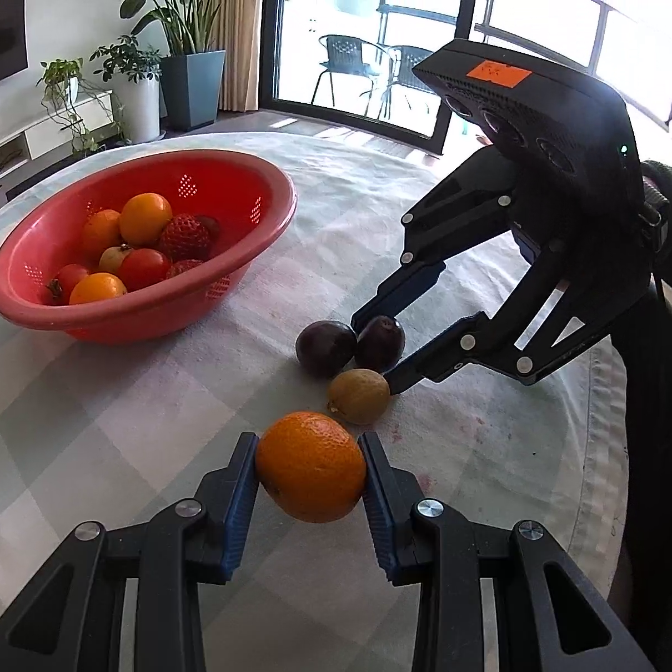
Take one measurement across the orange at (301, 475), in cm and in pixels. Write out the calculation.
Real span ~ 3.2 cm
Edge pixels: (274, 502), (349, 432)
Span in pixels = sqrt((349 - 274)**2 + (502 - 432)**2) = 103 px
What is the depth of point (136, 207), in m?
0.201
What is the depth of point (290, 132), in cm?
197.1
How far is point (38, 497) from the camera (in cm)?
11.5
